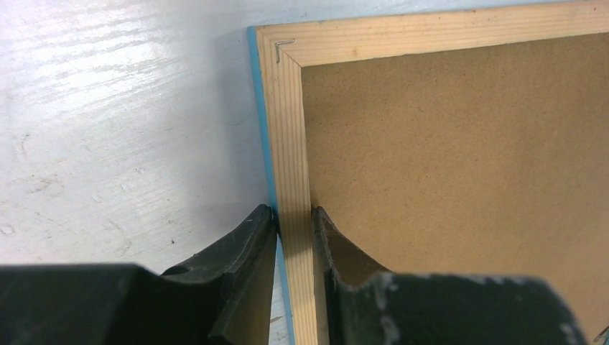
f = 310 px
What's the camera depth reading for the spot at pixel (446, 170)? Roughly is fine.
167 millimeters
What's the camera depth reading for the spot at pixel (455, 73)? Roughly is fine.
143 millimeters
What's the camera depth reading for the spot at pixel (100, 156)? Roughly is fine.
120 millimeters
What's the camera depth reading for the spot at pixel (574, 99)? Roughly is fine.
175 millimeters
